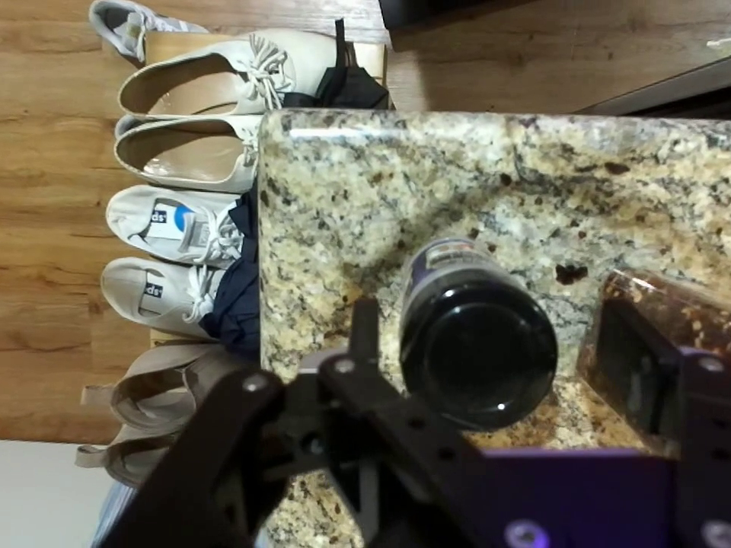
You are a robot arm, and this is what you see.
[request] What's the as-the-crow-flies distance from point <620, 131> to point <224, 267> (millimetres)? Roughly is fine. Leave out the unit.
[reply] 466
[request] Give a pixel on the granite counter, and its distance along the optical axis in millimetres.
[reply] <389, 167>, 252 millimeters
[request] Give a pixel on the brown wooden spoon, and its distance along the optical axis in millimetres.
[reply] Not in frame.
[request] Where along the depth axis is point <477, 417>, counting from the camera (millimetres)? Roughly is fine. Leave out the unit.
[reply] 152
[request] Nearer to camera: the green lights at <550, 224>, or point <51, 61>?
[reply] Not in frame.
